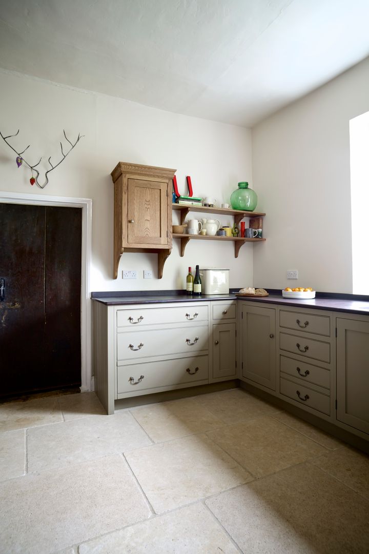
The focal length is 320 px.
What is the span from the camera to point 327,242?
294cm

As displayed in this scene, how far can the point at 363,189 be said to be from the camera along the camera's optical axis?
2.72 metres

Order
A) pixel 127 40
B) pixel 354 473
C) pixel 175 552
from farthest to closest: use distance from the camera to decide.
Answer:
pixel 127 40 > pixel 354 473 > pixel 175 552

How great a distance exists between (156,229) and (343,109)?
1.93 m

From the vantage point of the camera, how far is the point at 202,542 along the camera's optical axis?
1.29 meters

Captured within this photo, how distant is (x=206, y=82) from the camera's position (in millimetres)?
2936

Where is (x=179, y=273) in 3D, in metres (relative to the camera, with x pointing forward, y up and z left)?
(3.44, 0.04, 0.05)

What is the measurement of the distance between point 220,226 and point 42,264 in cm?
191

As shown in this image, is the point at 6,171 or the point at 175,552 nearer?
the point at 175,552

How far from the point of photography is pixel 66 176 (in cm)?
296

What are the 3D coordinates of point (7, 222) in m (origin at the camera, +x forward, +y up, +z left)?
(2.79, 0.47, 1.53)

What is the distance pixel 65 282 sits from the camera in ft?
9.88

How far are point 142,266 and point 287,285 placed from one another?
5.02 ft

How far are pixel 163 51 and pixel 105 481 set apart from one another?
295 centimetres

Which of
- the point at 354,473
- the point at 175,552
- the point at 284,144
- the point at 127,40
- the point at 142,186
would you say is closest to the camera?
the point at 175,552

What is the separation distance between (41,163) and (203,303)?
1.91 meters

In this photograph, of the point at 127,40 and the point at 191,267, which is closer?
the point at 127,40

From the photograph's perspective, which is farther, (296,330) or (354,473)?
(296,330)

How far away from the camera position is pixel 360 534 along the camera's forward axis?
1.33 m

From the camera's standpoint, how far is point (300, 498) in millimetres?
1547

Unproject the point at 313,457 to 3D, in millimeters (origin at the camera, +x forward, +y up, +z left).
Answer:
(1896, -1061, -762)

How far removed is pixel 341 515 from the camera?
4.70ft

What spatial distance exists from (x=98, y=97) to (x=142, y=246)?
1.54m
